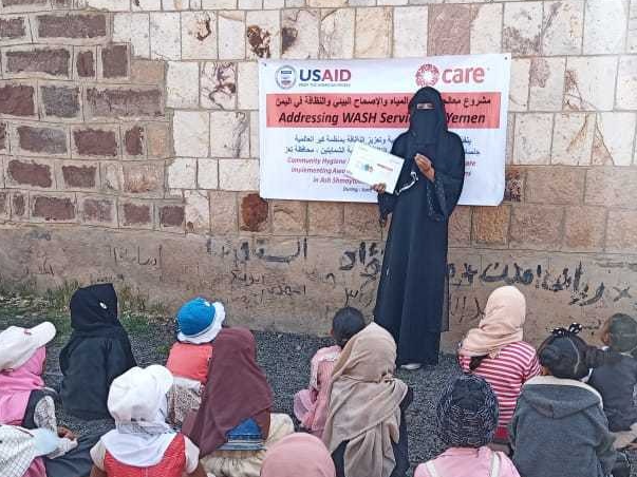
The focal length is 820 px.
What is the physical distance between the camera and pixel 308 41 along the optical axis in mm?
5866

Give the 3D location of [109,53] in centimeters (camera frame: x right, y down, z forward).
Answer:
(-158, -140, 642)

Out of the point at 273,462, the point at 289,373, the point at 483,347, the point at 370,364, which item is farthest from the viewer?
the point at 289,373

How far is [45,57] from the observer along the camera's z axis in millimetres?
6651

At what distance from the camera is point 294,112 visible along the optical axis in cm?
597

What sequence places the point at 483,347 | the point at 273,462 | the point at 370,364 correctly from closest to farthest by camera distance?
the point at 273,462, the point at 370,364, the point at 483,347

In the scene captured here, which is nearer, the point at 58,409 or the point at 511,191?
the point at 58,409

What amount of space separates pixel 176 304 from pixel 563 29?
345 cm

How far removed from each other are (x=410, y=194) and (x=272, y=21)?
5.27 ft

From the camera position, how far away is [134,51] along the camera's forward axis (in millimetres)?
6338

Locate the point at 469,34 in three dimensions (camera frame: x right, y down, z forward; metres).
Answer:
(1.00, -1.34, 5.47)

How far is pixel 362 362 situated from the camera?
352cm

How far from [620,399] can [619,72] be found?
90.6 inches

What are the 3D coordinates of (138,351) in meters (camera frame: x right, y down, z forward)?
(-1.26, 0.80, 5.79)

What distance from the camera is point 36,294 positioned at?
22.5 ft

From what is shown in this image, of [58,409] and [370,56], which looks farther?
[370,56]

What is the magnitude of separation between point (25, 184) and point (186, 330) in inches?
131

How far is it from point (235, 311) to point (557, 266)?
2.42 meters

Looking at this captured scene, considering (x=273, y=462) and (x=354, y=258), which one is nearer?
(x=273, y=462)

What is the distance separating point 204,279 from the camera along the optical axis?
6332 millimetres

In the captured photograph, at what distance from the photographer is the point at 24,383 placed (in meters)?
3.78

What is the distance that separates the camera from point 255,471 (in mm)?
3749

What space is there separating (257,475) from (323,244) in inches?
98.8
